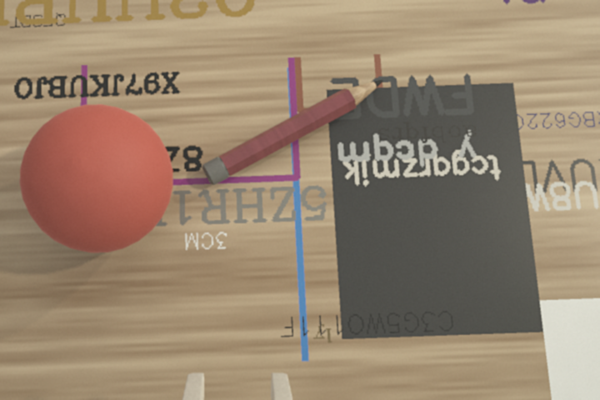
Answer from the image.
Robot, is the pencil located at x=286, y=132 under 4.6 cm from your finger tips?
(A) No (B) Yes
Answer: (A) No
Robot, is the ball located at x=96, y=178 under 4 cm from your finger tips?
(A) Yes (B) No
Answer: (B) No
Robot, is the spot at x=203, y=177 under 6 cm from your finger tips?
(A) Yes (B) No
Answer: (B) No
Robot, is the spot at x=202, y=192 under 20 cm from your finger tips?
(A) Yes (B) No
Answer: (A) Yes
